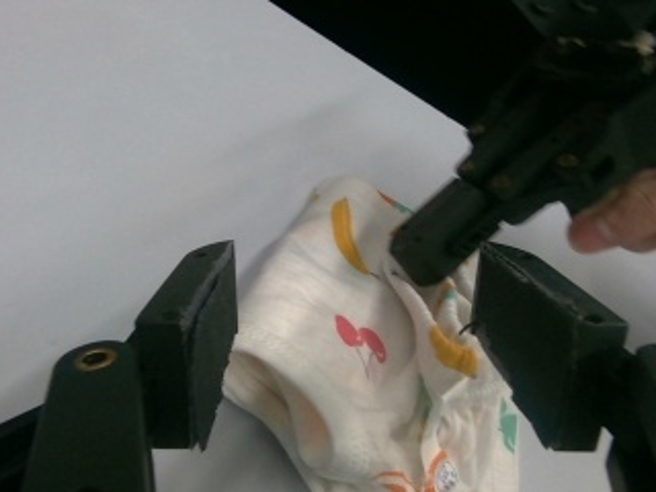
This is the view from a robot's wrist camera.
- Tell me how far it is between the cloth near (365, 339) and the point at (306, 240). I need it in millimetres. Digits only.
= 50
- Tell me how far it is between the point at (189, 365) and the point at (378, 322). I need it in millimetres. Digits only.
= 123
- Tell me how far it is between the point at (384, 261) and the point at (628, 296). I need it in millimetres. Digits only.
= 216
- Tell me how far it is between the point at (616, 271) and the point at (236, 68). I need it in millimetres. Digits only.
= 321
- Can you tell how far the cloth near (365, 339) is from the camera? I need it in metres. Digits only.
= 0.168
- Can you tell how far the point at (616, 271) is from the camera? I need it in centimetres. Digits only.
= 33.8
